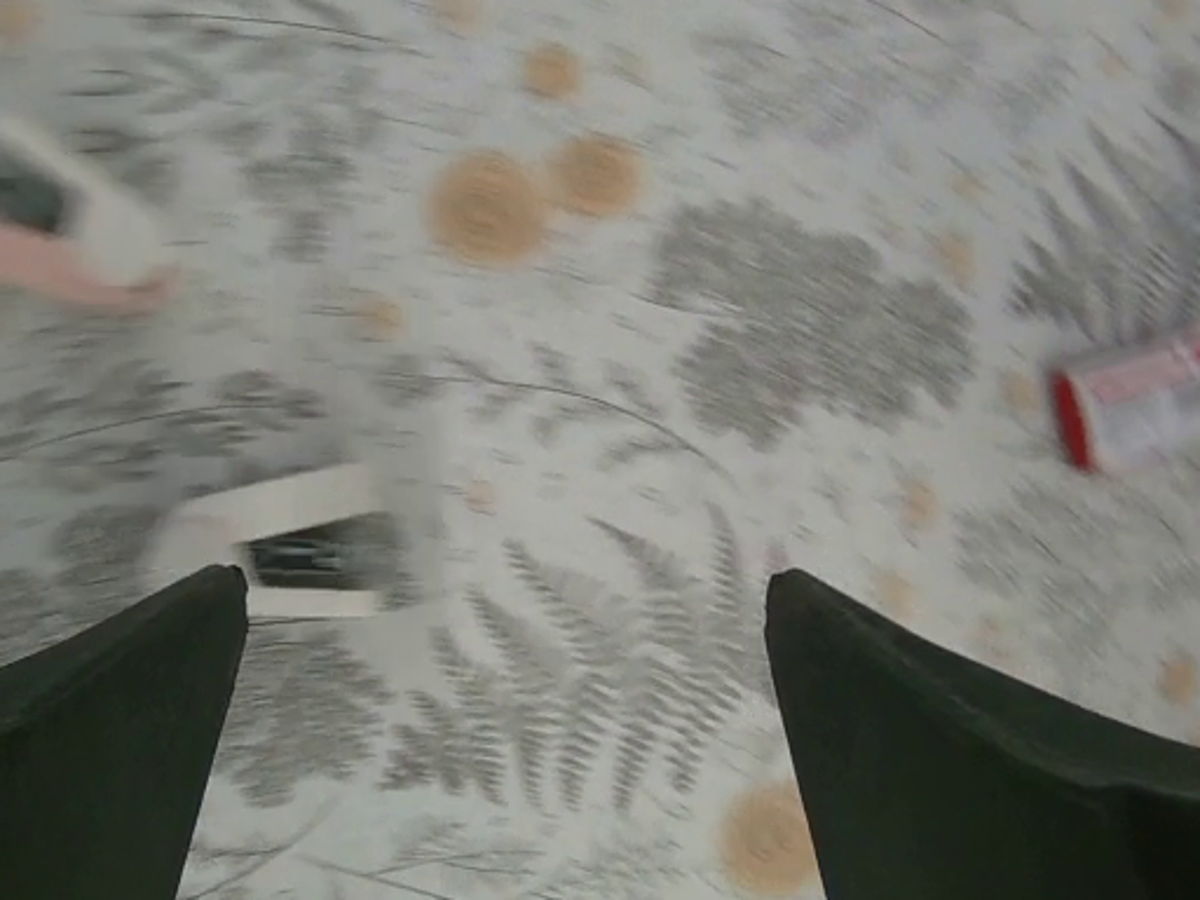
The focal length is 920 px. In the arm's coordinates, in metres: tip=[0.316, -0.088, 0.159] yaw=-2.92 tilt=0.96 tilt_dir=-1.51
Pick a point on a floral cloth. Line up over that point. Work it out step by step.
Floral cloth: at (676, 226)
Going straight down, the gripper lands at: (405, 554)
Offset right in the image ~ 0.092 m
Offset up in the image ~ 0.114 m
Image right, in the arm's axes = (cos(yaw), sin(yaw)) = (cos(-2.92), sin(-2.92)) = (-0.976, -0.220)
Image up, in the arm's axes = (-sin(yaw), cos(yaw)) = (0.220, -0.976)
Move = offset right * image right + offset up * image up = 0.092 * (-0.976, -0.220) + 0.114 * (0.220, -0.976) = (-0.065, -0.132) m
New position = tip + move = (0.316, -0.088) + (-0.065, -0.132) = (0.251, -0.220) m
Distance to move = sqrt((-0.065)**2 + (-0.132)**2) = 0.147 m
Lined up already (within 0.02 m)? 0.147 >= 0.02, so no
